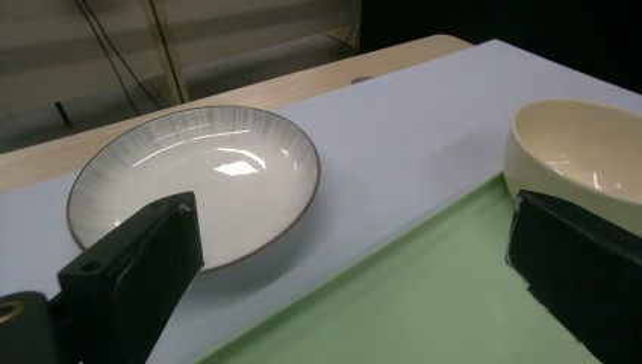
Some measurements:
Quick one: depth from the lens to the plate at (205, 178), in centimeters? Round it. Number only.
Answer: 28
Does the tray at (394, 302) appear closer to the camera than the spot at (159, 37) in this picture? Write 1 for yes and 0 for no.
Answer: 1
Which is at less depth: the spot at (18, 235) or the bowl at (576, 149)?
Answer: spot at (18, 235)
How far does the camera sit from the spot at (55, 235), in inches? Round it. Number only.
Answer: 10
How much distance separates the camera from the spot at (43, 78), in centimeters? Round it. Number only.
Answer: 111
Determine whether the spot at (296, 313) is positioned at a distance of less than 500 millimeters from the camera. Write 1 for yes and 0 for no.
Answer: 1
